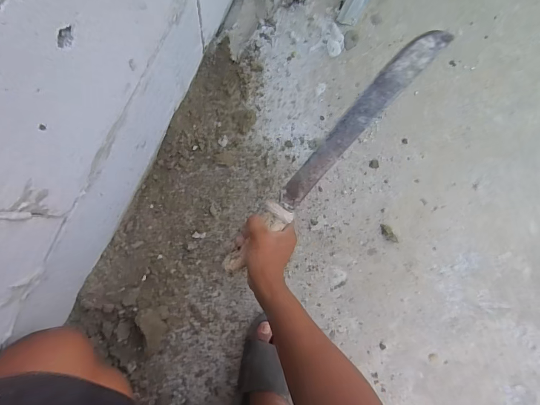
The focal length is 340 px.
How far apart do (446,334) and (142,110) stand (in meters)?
0.66

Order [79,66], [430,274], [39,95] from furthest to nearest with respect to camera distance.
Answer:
[430,274] > [79,66] > [39,95]

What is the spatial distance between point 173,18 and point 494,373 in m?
0.83

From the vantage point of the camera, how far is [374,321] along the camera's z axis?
2.088 ft

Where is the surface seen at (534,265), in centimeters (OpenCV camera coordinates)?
(53.8, 12.8, 67.3)

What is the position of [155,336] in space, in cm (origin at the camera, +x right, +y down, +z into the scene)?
(-18.4, 21.5, 54.2)

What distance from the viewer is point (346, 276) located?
627 millimetres

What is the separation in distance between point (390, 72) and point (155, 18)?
295mm

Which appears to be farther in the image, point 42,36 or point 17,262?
point 17,262

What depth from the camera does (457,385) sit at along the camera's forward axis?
2.114 ft

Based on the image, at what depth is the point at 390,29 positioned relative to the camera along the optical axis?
25.67 inches

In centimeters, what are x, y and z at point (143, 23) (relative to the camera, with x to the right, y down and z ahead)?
(-12.0, -17.0, 32.1)

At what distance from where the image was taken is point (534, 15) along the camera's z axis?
2.339ft

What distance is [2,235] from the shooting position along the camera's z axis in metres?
0.26

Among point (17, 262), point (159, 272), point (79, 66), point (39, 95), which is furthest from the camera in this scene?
point (159, 272)

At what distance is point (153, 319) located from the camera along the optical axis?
1.774 feet

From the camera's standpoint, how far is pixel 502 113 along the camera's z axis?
0.70m

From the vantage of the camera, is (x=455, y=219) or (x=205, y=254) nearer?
(x=205, y=254)

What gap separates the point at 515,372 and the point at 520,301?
139 mm

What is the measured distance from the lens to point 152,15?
0.33 meters

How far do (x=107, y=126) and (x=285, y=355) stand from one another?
0.33 m

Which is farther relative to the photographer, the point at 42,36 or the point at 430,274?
the point at 430,274

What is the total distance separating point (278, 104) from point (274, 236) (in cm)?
28.5
